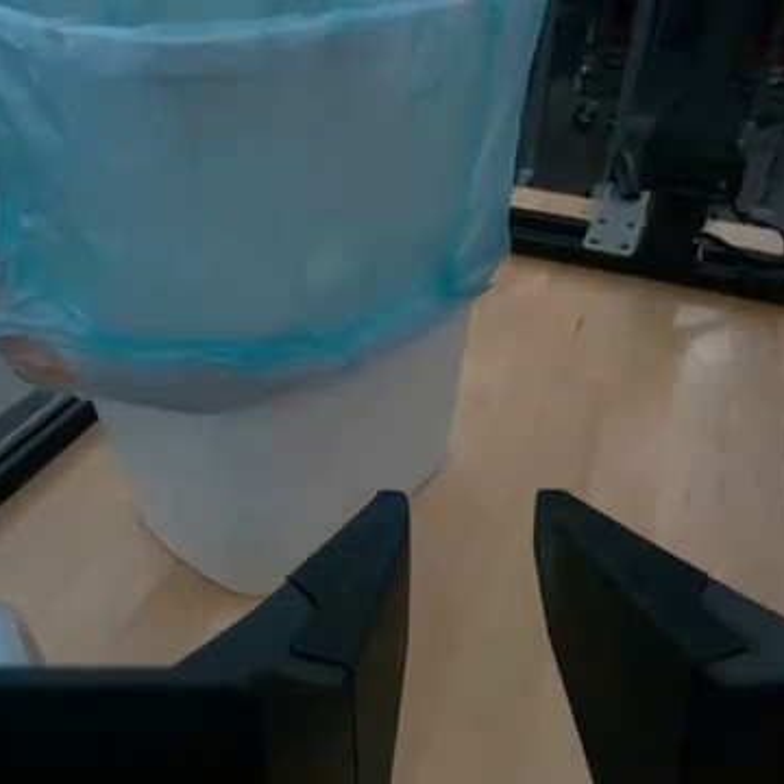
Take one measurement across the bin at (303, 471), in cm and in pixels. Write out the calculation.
Real size ≈ 18.6 cm
Edges: (138, 507), (449, 432)
Apparent size = √((449 − 138)² + (507 − 432)²) = 320 px
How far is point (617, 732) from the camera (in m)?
0.076
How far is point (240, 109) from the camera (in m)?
0.221
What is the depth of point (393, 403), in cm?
37.2
